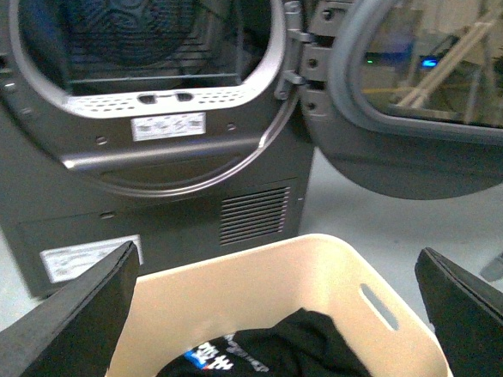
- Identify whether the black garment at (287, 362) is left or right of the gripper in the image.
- right
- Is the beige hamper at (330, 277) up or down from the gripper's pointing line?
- down
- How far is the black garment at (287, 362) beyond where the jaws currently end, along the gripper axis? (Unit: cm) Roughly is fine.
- 21 centimetres
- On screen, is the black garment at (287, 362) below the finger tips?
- yes
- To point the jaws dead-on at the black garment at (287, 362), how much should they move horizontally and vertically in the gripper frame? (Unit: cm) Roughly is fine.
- 5 centimetres right, 37 centimetres down
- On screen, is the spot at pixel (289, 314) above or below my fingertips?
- below
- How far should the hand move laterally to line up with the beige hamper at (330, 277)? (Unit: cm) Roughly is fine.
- 12 centimetres right
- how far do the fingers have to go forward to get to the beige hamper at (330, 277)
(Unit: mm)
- 296 millimetres
